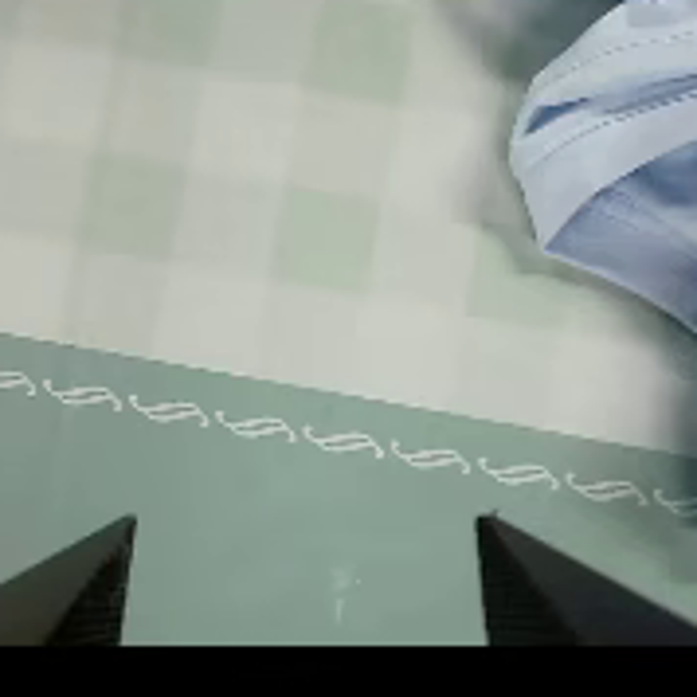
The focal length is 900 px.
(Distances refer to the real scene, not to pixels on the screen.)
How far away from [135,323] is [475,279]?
0.14m

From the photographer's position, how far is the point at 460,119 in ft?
1.22

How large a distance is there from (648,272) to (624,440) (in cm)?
6.8

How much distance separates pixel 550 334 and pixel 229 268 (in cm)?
13.1

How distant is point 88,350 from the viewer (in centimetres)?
35.6

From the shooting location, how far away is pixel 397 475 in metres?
0.36

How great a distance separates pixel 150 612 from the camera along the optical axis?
34.7 centimetres

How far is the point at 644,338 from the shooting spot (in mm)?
364

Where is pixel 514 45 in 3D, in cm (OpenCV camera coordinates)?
(6.8, -12.4, 37.4)

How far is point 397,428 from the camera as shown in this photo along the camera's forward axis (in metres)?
0.36

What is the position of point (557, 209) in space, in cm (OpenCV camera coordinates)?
(8.3, -5.5, 36.5)

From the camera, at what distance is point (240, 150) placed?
0.37 metres

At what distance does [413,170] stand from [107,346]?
5.61 inches

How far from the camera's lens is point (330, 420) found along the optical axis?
14.05 inches

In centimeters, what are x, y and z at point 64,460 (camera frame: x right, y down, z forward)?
(-11.3, 4.4, 35.1)

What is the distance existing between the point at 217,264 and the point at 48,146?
84mm

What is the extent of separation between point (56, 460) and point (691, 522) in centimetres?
25.1

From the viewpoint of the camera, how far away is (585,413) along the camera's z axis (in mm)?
361
